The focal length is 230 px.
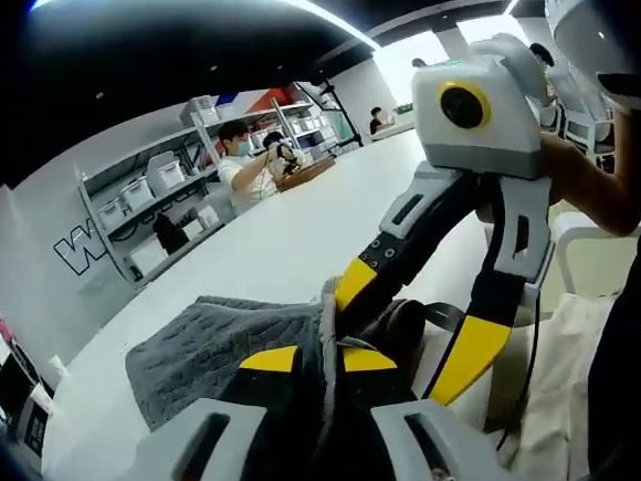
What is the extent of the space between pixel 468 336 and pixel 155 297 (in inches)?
31.32

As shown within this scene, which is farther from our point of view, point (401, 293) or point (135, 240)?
point (135, 240)

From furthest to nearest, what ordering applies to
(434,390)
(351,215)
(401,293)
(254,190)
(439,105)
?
1. (254,190)
2. (351,215)
3. (401,293)
4. (439,105)
5. (434,390)

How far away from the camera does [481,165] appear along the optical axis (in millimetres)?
104

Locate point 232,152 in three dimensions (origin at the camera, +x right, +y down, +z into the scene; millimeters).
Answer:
(-642, -653, 1552)

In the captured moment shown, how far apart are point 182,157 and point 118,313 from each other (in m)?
2.494

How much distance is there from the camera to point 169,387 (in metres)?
0.146

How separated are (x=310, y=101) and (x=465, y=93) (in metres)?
5.016

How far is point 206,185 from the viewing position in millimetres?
2789

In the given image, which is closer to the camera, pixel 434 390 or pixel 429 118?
pixel 434 390

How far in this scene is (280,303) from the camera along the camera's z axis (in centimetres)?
26.6

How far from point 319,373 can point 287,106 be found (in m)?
4.252

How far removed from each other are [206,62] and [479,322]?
11.201 ft

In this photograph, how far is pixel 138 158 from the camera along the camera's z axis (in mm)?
1833

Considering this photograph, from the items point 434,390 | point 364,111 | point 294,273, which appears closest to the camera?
point 434,390

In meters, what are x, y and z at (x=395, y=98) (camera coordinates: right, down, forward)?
(1.710, -3.215, 4.432)

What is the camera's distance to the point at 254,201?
142.2 cm

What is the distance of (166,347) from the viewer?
0.220 metres

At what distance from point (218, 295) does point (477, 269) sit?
381mm

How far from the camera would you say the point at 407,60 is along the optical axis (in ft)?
12.547

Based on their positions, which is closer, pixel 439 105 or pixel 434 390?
pixel 434 390

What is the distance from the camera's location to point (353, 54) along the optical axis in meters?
4.004

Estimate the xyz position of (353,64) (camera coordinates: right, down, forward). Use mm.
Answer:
(786, -4100, 4301)
